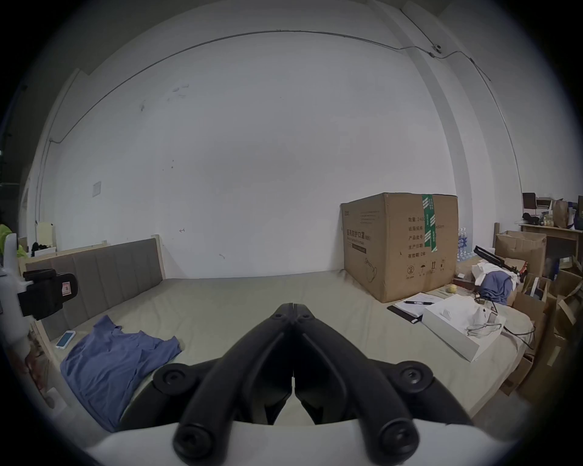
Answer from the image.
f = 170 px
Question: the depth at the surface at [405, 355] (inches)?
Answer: 13.4 in

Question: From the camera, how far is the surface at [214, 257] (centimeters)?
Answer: 124.3 cm

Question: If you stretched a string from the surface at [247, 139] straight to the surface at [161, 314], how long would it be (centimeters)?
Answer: 128.2 cm

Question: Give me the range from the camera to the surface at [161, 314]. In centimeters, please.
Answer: 61.7 cm

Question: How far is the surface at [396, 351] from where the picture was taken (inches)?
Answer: 14.5 in

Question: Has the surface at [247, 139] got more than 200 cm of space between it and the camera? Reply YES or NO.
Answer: NO

